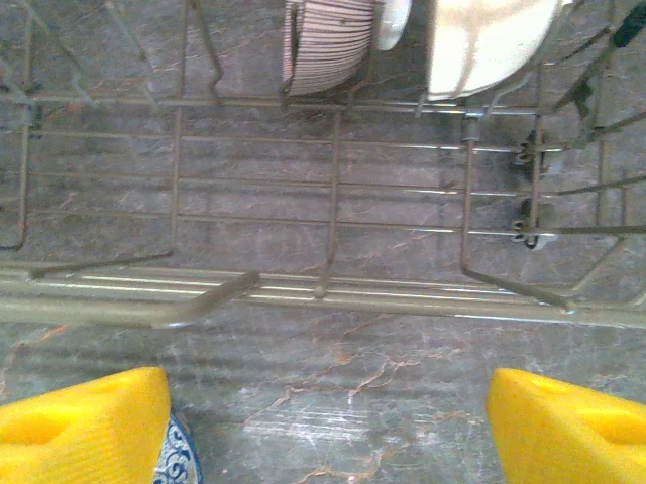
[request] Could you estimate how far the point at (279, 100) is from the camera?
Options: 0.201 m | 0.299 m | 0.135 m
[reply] 0.299 m
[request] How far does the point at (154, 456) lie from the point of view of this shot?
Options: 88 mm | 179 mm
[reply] 88 mm
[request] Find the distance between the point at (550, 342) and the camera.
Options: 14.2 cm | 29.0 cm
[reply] 29.0 cm
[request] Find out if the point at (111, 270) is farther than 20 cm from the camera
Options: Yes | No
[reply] Yes
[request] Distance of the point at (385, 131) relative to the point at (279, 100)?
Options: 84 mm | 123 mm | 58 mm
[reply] 84 mm
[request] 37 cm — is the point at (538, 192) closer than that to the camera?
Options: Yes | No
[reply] Yes
